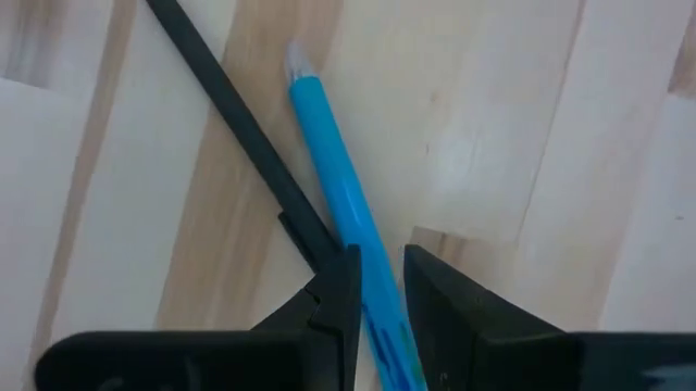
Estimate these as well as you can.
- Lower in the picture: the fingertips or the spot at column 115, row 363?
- The spot at column 115, row 363
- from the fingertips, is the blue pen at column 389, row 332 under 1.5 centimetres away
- No
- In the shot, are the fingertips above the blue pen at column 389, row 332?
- Yes
